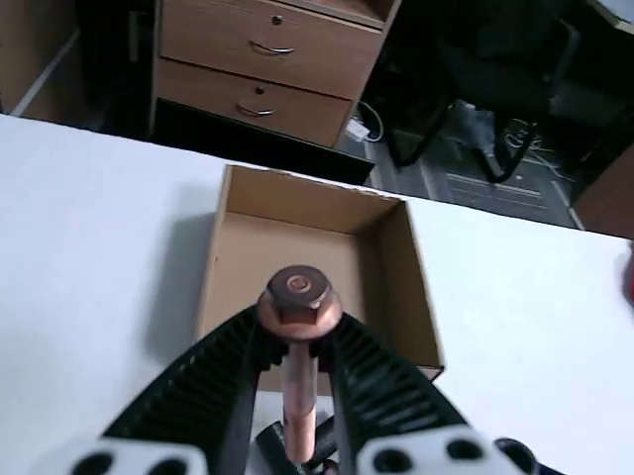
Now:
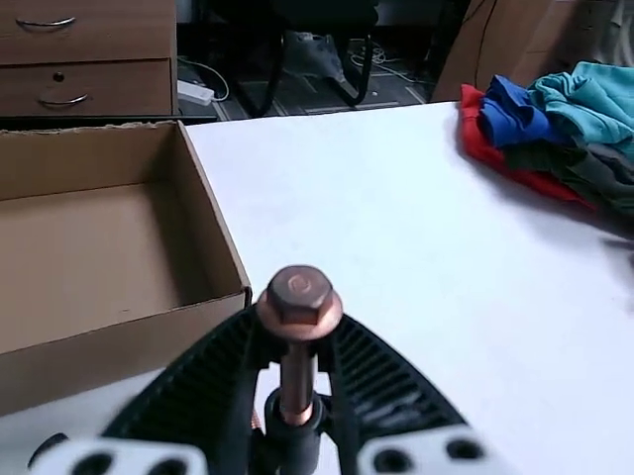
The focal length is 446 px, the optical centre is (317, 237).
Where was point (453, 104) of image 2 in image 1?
[626, 242]
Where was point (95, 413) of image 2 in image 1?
hidden
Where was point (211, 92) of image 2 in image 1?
[366, 131]
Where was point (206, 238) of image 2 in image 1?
[403, 305]
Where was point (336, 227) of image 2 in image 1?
[501, 328]
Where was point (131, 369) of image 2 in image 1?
[334, 392]
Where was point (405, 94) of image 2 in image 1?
[549, 187]
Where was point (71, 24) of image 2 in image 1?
[288, 53]
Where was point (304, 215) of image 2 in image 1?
[475, 307]
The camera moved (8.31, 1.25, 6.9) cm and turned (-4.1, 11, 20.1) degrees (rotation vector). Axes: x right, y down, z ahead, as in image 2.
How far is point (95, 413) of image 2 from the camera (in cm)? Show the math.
Match in image 1: hidden, so can't triangulate
Depth by eye ≈ 22.5 cm
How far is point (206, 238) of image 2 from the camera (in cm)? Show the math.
Match in image 1: (403, 305)
Lens distortion: small
Corrected for the turn = (403, 305) rotated by (4.1, -11, -20.1) degrees = (330, 254)
Shift in x = 330 − 206 = 124 px
Pixels from centre = 330 − 317 = 13 px
Depth = (focal length × move right − pixels from centre × move ahead) ÷ shift = (446 × 8.31 − 13 × 6.9) ÷ 124 = (3706.26 − 89.7) ÷ 124 = 3616.56 ÷ 124 = 29.2 cm
